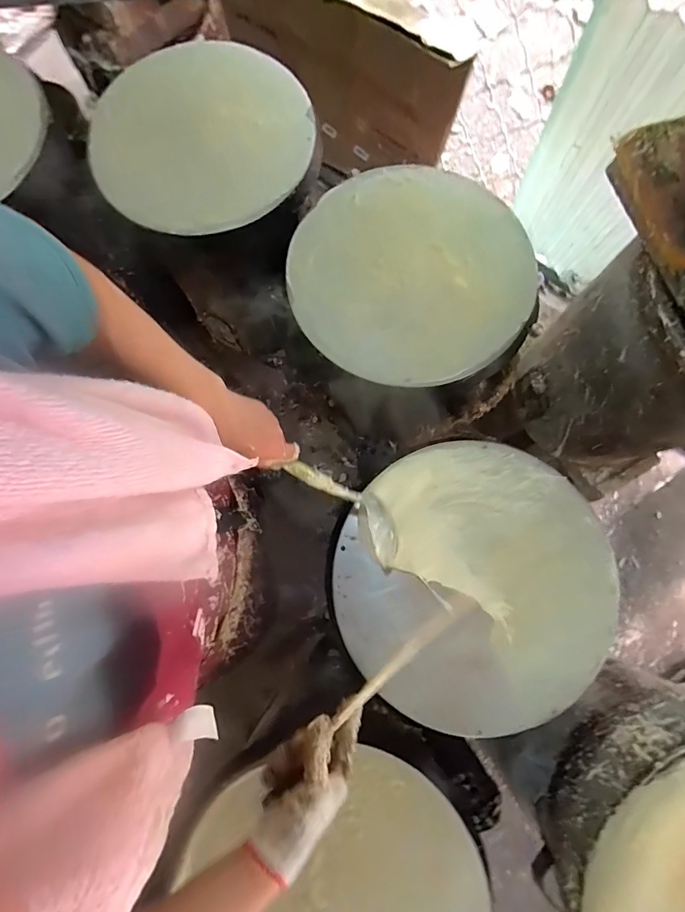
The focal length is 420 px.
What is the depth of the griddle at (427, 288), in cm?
67.4
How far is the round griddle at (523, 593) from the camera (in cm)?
57.7
